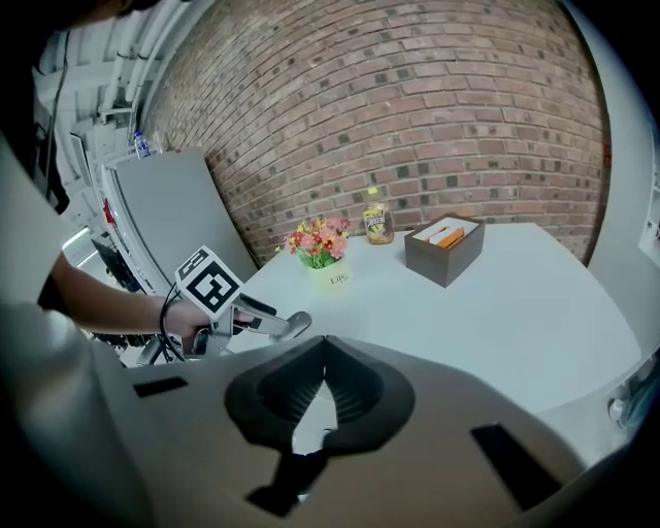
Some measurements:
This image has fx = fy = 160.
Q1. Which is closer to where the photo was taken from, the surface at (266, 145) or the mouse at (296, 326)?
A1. The mouse at (296, 326).

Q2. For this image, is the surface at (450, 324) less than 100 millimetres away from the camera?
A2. No.

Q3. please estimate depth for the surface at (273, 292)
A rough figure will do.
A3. 512 millimetres.

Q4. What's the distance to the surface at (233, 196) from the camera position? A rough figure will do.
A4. 834 millimetres.

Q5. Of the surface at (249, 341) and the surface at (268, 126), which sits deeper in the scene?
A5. The surface at (268, 126).

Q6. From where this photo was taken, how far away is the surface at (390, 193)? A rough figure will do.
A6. 563 millimetres.

